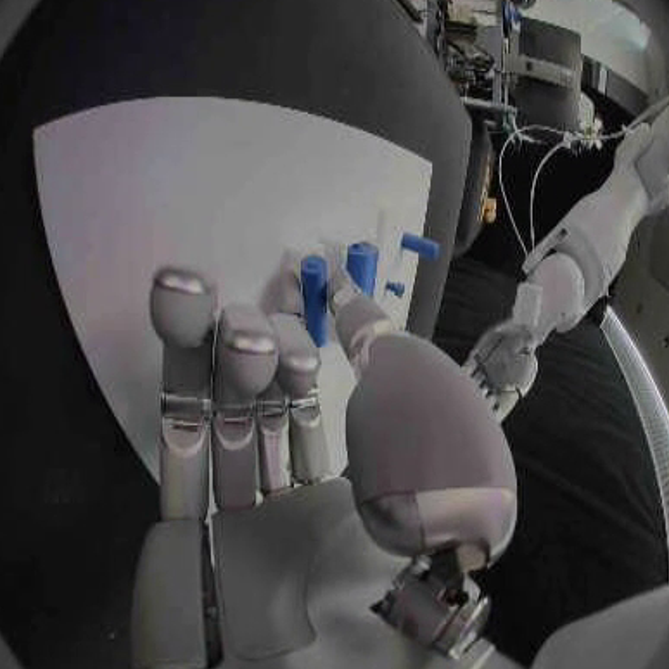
[INFO] far object the spot at column 320, row 159 vs the spot at column 395, row 185: The spot at column 395, row 185
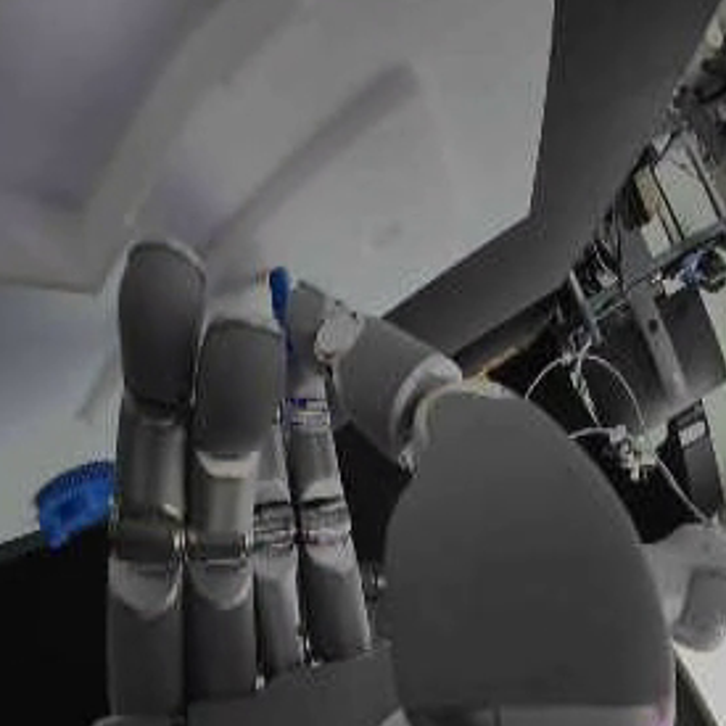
[INFO] far object the spot at column 455, row 236 vs the spot at column 529, row 141: The spot at column 455, row 236
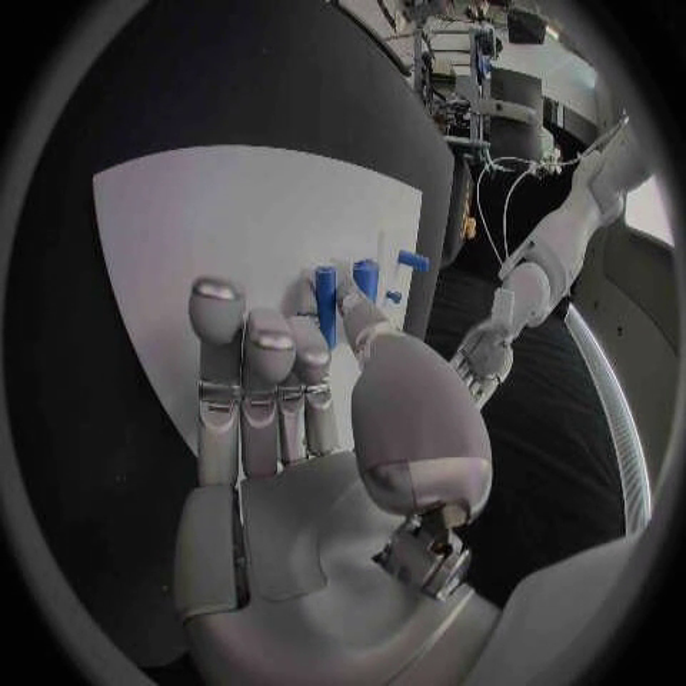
[INFO] far object the spot at column 446, row 319 vs the spot at column 322, row 285: The spot at column 446, row 319
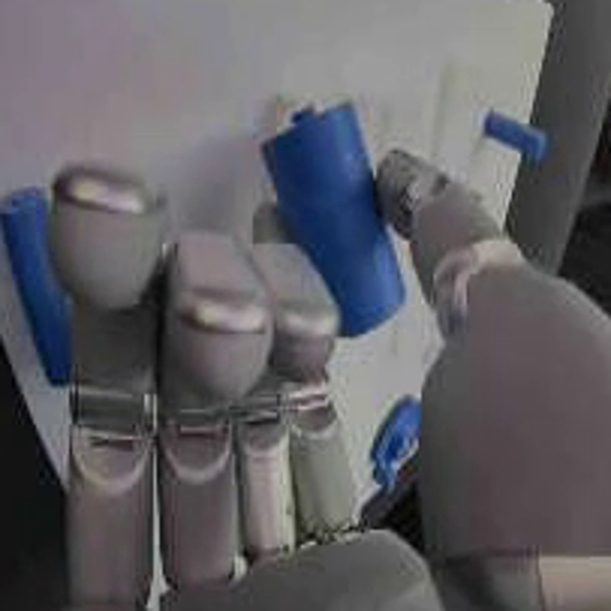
[INFO] far object the spot at column 368, row 136 vs the spot at column 410, row 332: The spot at column 410, row 332
